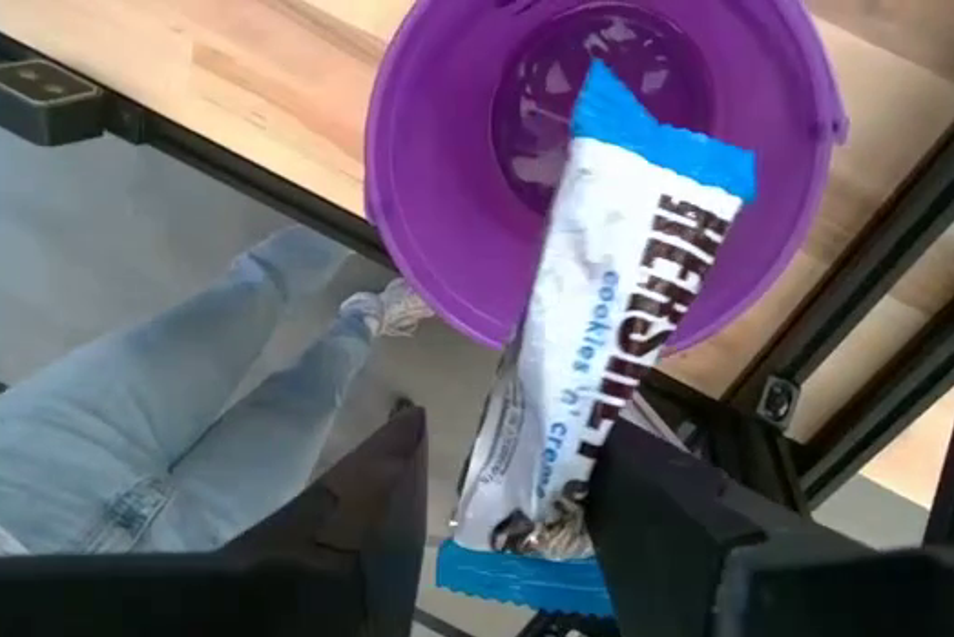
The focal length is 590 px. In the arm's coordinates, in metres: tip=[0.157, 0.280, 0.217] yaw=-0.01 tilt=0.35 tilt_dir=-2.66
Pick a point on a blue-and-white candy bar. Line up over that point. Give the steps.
Blue-and-white candy bar: pixel (608, 347)
Going straight down, the gripper lands at: (512, 428)
Gap right in the picture ≈ 0.015 m
Gap up in the picture ≈ 0.028 m
Picture right, in the arm's axes = (cos(yaw), sin(yaw)) = (cos(-0.01), sin(-0.01)) = (1.000, -0.010)
Picture up, in the arm's axes = (-sin(yaw), cos(yaw)) = (0.010, 1.000)
Move = gap right * picture right + gap up * picture up = 0.015 * (1.000, -0.010) + 0.028 * (0.010, 1.000) = (0.015, 0.028) m
Target = tip + move = (0.157, 0.280) + (0.015, 0.028) = (0.172, 0.308) m
Distance to move = sqrt(0.015^2 + 0.028^2) = 0.032 m
Already lined up (within 0.02 m)? 0.032 >= 0.02, so no
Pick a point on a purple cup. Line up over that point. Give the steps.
Purple cup: pixel (427, 218)
Going straight down, the gripper lands at: (512, 428)
Gap right in the picture ≈ -0.065 m
Gap up in the picture ≈ -0.010 m (as if seen from straight overhead; perspective puts the point's pixel above the landing spot)
Picture right, in the arm's axes = (cos(yaw), sin(yaw)) = (cos(-0.01), sin(-0.01)) = (1.000, -0.010)
Picture up, in the arm's axes = (-sin(yaw), cos(yaw)) = (0.010, 1.000)
Move = gap right * picture right + gap up * picture up = -0.065 * (1.000, -0.010) + (-0.010) * (0.010, 1.000) = (-0.065, -0.009) m
Target = tip + move = (0.157, 0.280) + (-0.065, -0.009) = (0.092, 0.271) m
Distance to move = sqrt((-0.065)^2 + (-0.009)^2) = 0.066 m
Already lined up (within 0.02 m)? 0.066 >= 0.02, so no
